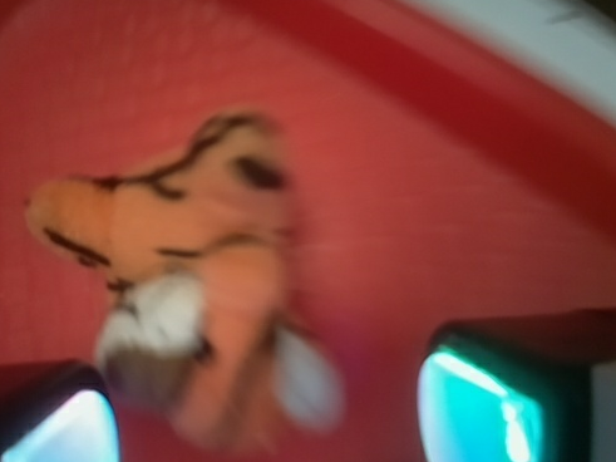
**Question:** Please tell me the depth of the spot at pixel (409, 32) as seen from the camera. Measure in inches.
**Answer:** 3.8 in

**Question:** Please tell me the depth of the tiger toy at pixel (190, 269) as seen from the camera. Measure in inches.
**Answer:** 2.6 in

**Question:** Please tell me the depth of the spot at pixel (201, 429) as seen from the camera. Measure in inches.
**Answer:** 2.5 in

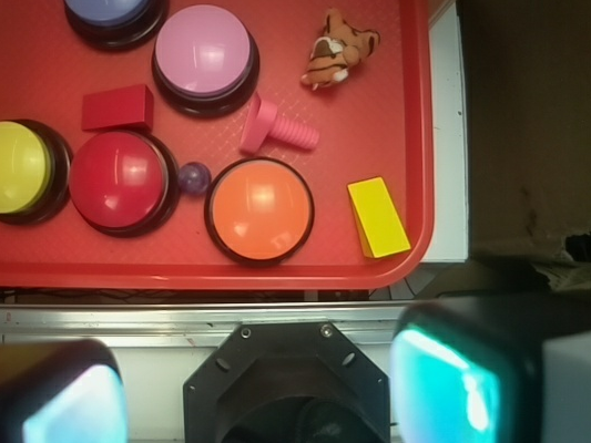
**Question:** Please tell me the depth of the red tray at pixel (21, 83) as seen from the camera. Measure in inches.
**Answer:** 11.5 in

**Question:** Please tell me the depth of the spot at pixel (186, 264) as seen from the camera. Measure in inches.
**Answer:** 11.8 in

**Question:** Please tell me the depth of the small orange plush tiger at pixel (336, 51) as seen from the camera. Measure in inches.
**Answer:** 11.2 in

